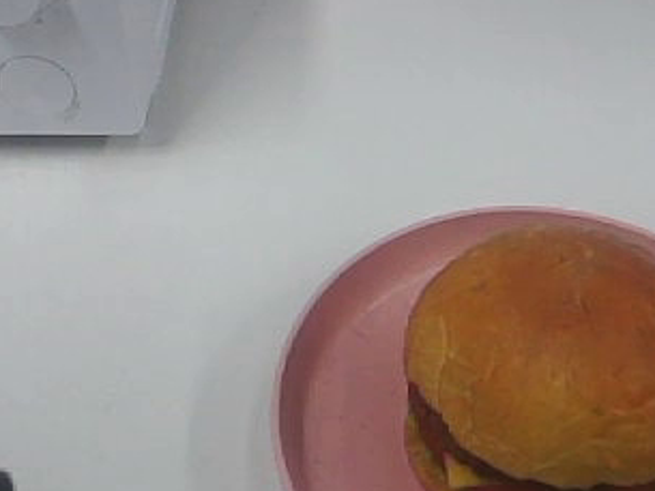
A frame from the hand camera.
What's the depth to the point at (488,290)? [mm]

346 millimeters

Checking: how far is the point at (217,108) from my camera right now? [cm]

55.6 centimeters

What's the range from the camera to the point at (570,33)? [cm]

59.6 centimeters

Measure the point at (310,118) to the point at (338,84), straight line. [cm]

3.2 centimeters

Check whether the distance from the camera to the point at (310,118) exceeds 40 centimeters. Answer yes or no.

yes

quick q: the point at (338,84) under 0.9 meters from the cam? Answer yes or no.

yes

